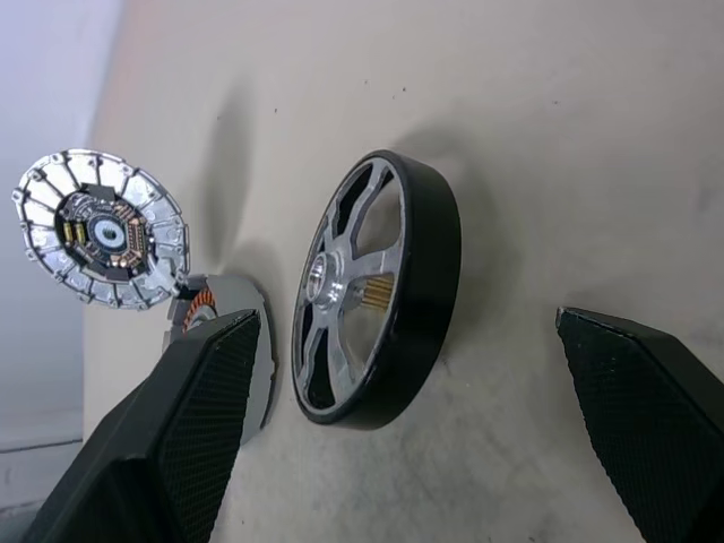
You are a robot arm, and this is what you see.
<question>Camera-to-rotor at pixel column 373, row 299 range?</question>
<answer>~121 mm</answer>
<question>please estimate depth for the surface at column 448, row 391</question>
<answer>~131 mm</answer>
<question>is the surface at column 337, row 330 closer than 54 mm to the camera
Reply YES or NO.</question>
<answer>NO</answer>
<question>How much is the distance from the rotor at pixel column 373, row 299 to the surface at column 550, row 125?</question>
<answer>~63 mm</answer>
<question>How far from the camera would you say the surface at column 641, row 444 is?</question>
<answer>~73 mm</answer>
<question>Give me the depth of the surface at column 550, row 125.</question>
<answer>~112 mm</answer>
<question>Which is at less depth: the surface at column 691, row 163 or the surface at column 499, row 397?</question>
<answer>The surface at column 691, row 163</answer>
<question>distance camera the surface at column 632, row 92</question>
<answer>~98 mm</answer>
